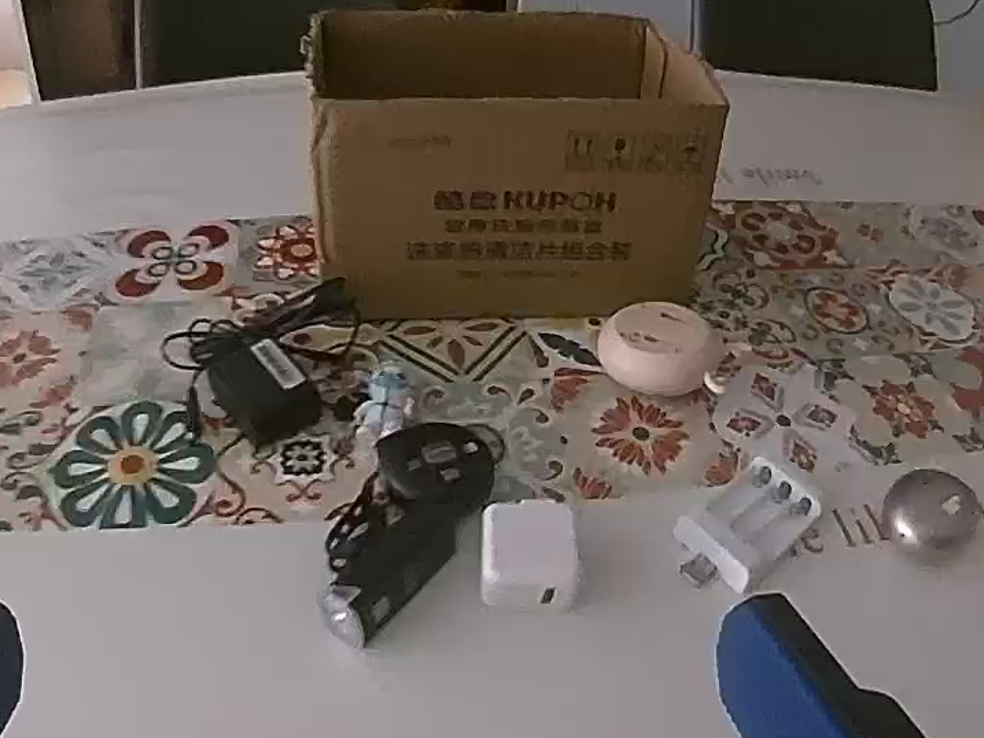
The white battery charger at (751, 515) vs the open cardboard box at (508, 172): which one is larger in actual size? The open cardboard box.
If the robot picked up the white battery charger at (751, 515), which horizontal direction would it need to carry it to reach the white charger cube at (529, 556)? Left.
Looking through the camera, how would the white charger cube at (529, 556) have to move, left/right, up/down and forward/back, to end up at the pink round gadget at (652, 346)? 3in right, 4in up, 4in forward.
Relative position in the image: is the white battery charger at (751, 515) right or left of the open cardboard box at (508, 172)? Right.
With the white battery charger at (751, 515) as reference, answer right or left: where is the round black gadget at (439, 460) in the image? Left.
Is the white charger cube at (529, 556) under 0.8in across? True or false? False.
